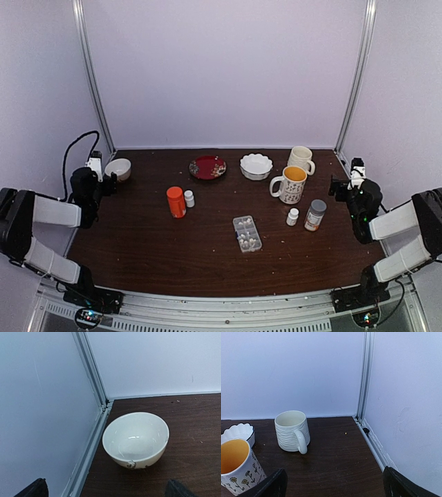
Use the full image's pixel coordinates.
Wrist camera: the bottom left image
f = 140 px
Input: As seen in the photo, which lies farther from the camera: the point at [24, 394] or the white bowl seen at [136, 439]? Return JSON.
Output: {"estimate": "white bowl seen at [136, 439]"}
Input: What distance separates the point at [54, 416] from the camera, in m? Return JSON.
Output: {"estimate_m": 0.292}
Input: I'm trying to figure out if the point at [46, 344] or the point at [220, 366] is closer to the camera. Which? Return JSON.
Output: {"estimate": "point at [46, 344]"}
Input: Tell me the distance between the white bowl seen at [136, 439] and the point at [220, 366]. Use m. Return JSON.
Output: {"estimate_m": 0.354}
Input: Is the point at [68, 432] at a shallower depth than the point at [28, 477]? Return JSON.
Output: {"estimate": false}
